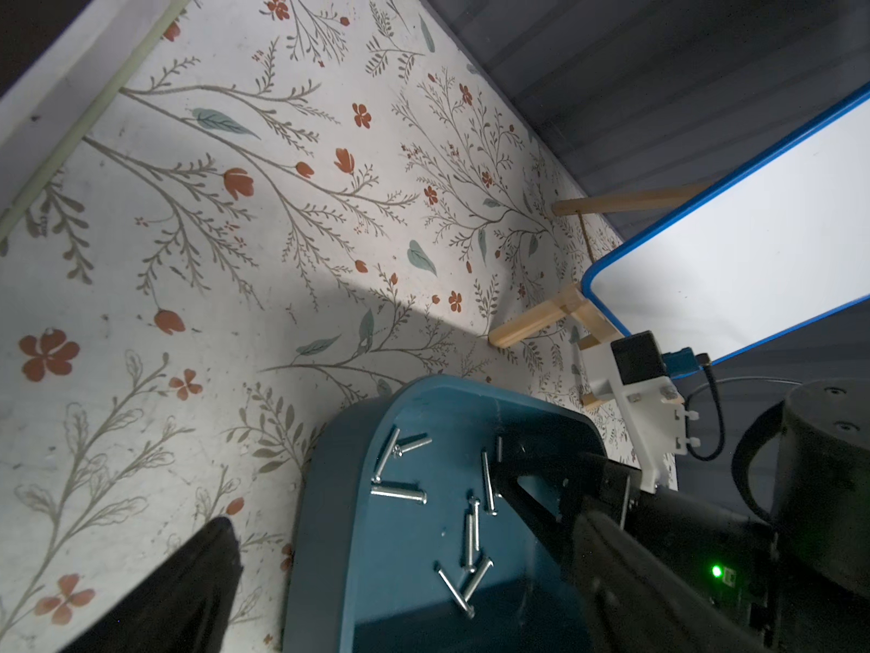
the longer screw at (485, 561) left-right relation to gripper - right
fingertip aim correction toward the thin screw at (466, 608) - right by 4.2 centimeters; down by 17.0 centimeters
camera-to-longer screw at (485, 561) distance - 25.5 centimeters
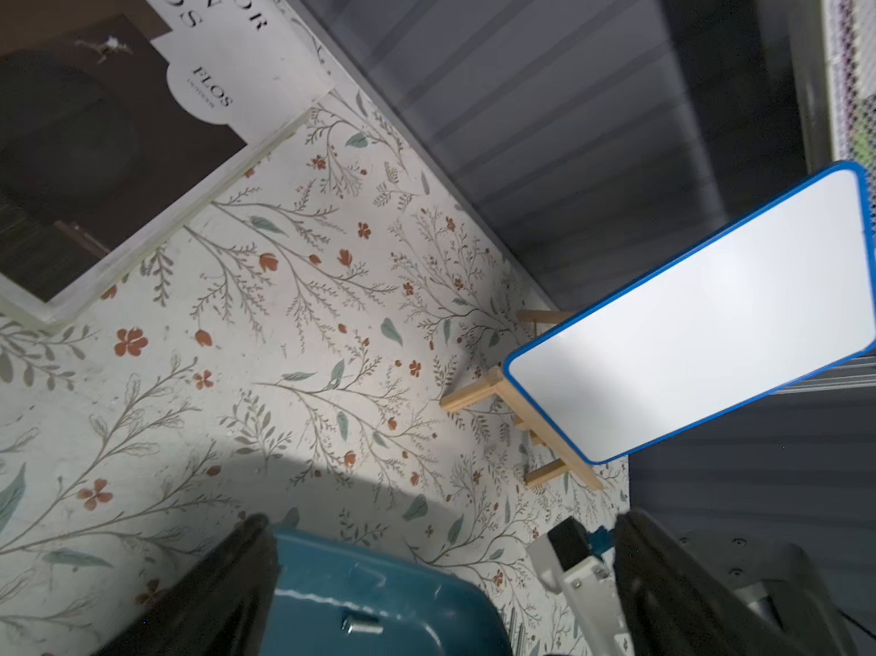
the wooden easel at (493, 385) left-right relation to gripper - right
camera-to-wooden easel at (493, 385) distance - 35.6 centimeters
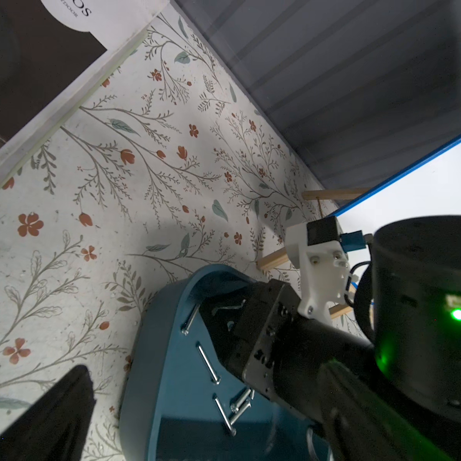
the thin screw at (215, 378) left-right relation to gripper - right
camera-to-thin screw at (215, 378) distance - 25.9 centimeters
